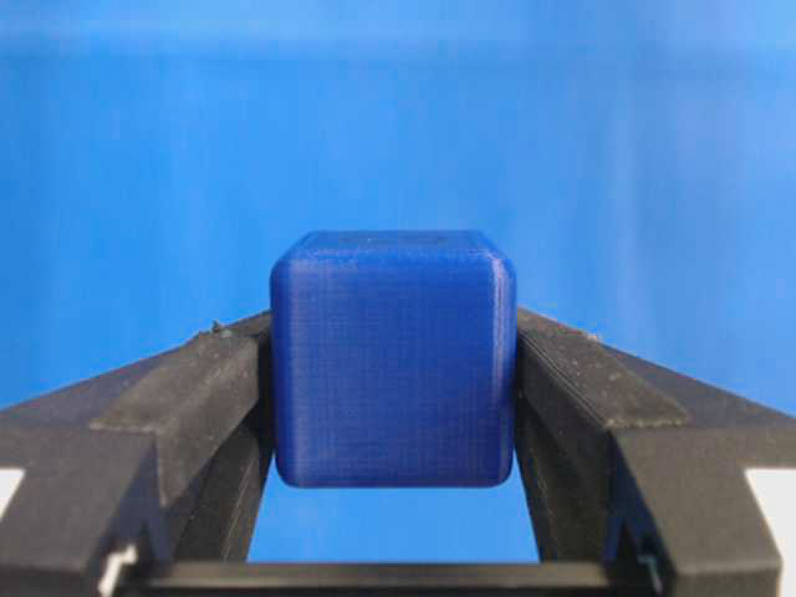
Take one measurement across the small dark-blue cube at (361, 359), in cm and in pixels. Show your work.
Real size: about 4.1 cm
Edges: (272, 360), (516, 358)
Apparent size = sqrt((516 - 272)^2 + (360 - 358)^2) = 244 px
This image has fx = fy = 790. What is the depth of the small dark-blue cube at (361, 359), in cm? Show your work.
Distance = focal length * real size / apparent size = 790 * 4.1 / 244 = 13.3 cm
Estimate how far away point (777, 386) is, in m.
0.387
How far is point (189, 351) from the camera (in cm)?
12.8
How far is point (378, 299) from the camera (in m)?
0.130
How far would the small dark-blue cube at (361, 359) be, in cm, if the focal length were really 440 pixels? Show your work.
Distance = focal length * real size / apparent size = 440 * 4.1 / 244 = 7.4 cm
